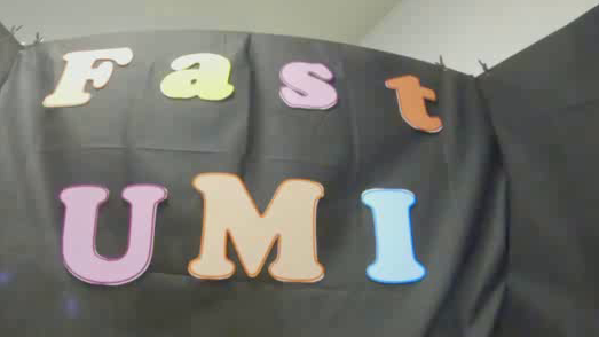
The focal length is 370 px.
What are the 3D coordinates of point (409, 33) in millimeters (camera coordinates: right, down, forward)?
(615, -841, 1799)

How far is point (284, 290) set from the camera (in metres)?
0.920

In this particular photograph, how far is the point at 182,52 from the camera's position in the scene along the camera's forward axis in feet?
4.053

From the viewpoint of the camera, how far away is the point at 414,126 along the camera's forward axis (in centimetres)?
125.5

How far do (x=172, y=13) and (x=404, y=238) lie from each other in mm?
1451

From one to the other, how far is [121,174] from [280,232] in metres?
0.475

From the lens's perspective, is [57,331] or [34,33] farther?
[34,33]

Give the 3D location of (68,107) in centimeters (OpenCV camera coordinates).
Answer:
(-70.5, -27.7, 104.7)

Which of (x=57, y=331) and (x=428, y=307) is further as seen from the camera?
(x=428, y=307)

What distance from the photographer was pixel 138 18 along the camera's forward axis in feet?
4.990

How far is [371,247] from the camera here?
1024 millimetres

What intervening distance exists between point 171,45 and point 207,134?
0.471 meters

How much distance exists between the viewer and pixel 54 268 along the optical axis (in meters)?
0.797

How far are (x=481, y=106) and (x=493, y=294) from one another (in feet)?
2.546

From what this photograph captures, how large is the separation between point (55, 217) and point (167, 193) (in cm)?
32.6

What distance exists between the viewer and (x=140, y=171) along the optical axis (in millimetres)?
985

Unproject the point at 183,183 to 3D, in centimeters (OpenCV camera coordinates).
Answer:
(-31.2, 4.3, 99.4)

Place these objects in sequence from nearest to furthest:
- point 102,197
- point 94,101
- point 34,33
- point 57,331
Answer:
1. point 57,331
2. point 102,197
3. point 94,101
4. point 34,33

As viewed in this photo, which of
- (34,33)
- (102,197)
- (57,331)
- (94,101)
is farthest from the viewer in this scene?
(34,33)

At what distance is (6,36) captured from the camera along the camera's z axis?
1.067 meters

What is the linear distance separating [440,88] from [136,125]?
1.097 meters

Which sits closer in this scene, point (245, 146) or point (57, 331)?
point (57, 331)

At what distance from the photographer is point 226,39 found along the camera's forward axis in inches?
51.16
